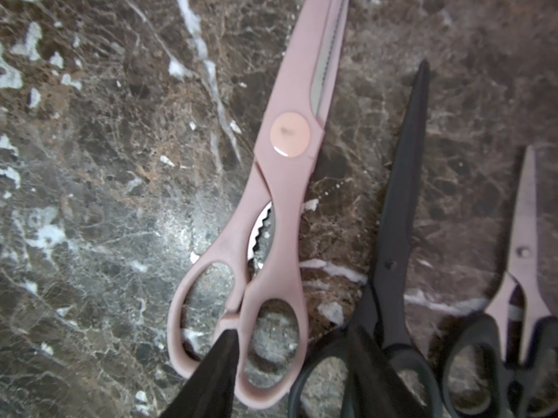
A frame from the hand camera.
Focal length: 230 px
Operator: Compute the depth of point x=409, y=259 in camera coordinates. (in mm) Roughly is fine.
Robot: The depth is 103 mm.
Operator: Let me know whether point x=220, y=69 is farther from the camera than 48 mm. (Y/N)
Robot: Y
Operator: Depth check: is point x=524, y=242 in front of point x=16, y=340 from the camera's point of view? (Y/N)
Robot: Y
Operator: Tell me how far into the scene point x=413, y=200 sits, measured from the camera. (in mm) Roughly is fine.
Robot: 96 mm.
